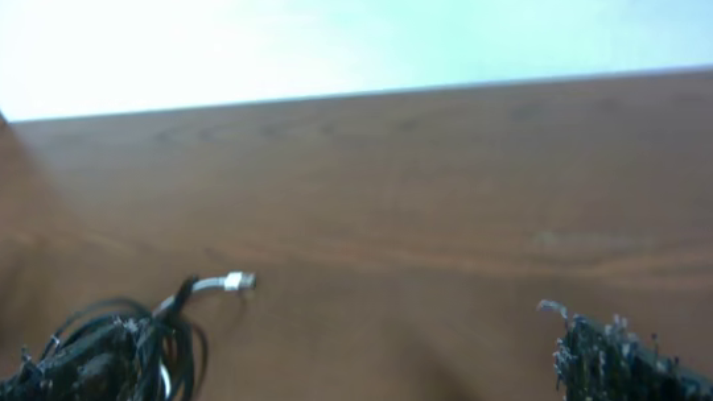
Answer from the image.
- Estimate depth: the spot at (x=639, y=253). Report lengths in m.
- 0.316 m
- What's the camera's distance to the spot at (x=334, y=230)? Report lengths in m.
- 0.399 m
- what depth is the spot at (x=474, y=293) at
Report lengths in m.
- 0.314 m
